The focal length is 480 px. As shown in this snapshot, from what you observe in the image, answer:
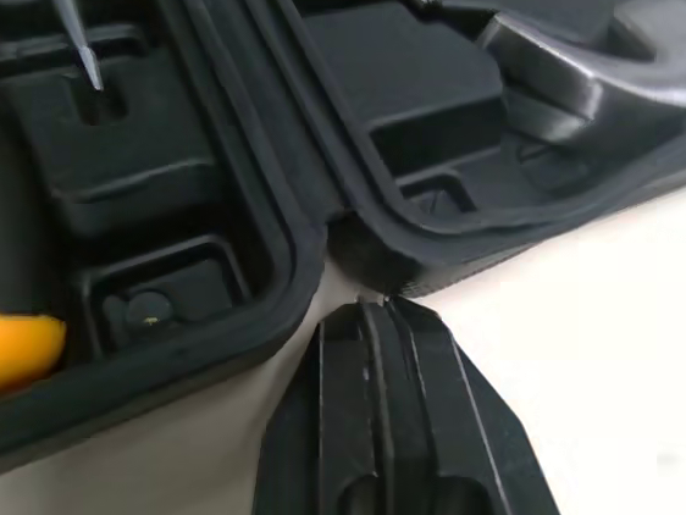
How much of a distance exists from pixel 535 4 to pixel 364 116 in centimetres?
5.9

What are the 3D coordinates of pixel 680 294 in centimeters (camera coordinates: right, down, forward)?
(8.3, 0.9, 11.6)

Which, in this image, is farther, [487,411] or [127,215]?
[127,215]

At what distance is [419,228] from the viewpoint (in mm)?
82

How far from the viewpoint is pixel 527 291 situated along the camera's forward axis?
0.111 meters

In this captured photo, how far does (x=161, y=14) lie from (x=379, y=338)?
0.081 meters

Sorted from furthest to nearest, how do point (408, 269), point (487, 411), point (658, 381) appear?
point (658, 381)
point (408, 269)
point (487, 411)

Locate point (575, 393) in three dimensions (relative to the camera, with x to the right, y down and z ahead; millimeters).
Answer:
(50, 29, 102)

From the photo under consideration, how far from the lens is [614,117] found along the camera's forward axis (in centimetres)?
11.0

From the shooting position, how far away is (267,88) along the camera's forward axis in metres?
0.094

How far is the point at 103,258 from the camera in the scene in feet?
0.293

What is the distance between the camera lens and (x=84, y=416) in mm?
62

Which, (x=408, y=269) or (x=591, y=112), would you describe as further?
(x=591, y=112)

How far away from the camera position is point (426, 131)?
10.3 centimetres

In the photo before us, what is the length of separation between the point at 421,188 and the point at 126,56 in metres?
0.070

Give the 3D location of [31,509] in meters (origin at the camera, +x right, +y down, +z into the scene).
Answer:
(-0.051, 0.041, 0.078)

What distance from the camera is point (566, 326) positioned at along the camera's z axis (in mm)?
109

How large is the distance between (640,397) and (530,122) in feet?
0.221

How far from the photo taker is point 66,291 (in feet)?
0.279

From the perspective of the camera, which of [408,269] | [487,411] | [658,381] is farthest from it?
[658,381]

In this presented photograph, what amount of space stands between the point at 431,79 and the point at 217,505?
9.6cm
